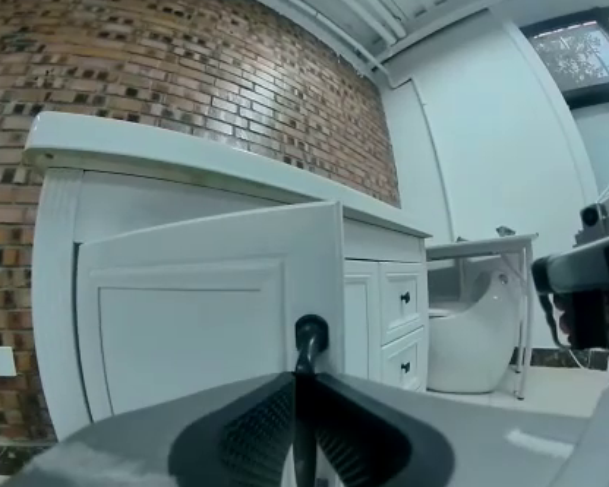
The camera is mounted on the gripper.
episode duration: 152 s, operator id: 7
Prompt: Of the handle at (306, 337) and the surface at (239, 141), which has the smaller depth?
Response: I'd say the handle at (306, 337).

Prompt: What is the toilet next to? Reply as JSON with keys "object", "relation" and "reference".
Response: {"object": "toilet", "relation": "next to", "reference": "white cabinet"}

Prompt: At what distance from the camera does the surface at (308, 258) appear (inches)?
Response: That's 4.7 in.

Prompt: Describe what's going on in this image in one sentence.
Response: A gripper is at the dark knob of a partly open white cabinet door, with a brick wall behind and a toilet off to the right.

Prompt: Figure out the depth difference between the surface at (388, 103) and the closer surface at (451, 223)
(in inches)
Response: About 17.2 in further away.

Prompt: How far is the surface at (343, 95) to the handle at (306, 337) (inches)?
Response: Roughly 70.2 in.

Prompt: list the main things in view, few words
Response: cabinet, drawers, toilet, brick wall, window, gripper

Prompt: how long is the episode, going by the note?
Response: The episode is 152 s long.

